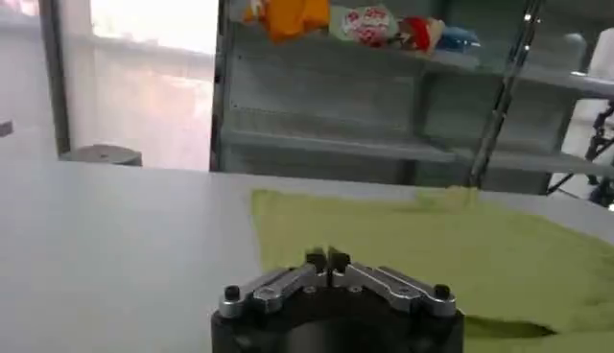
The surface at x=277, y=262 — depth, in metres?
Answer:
about 0.313 m
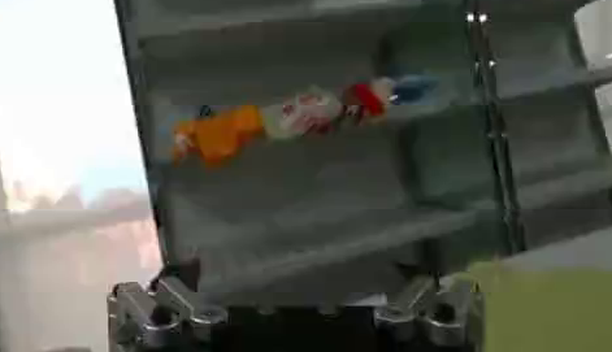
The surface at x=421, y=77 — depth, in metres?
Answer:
about 1.329 m
